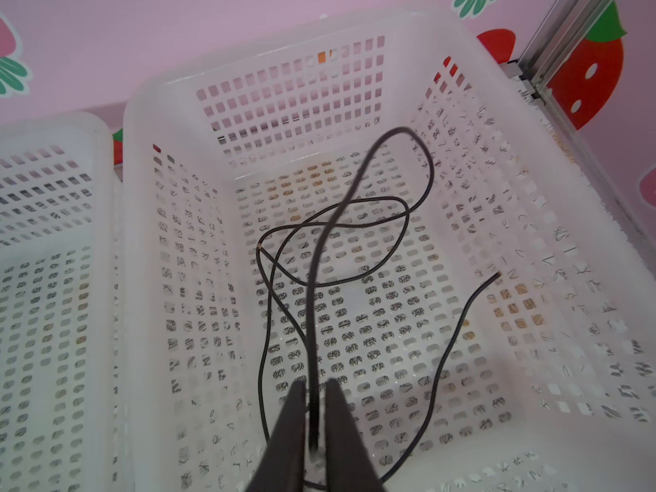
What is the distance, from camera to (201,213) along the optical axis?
22.4 cm

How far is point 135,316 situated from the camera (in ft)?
0.470

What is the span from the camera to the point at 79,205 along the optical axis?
248 mm

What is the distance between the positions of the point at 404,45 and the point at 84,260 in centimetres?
35.4

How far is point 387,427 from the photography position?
0.708 ft

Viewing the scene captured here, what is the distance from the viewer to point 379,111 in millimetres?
280

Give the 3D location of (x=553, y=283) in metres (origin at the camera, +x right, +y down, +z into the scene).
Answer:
(0.142, 0.022, 0.183)

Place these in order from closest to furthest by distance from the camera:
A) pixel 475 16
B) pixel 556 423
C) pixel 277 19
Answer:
pixel 556 423
pixel 277 19
pixel 475 16

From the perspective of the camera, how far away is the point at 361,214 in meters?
0.271

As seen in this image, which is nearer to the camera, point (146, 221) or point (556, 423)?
point (146, 221)

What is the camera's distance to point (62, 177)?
8.78 inches

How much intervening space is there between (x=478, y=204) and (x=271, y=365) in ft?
0.677

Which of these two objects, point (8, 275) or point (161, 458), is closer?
point (161, 458)

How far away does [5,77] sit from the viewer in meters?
0.218

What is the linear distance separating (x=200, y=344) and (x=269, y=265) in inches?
3.81

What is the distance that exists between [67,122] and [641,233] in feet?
1.795

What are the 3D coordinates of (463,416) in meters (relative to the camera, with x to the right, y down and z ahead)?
(0.102, 0.121, 0.217)

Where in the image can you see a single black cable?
[406,213]
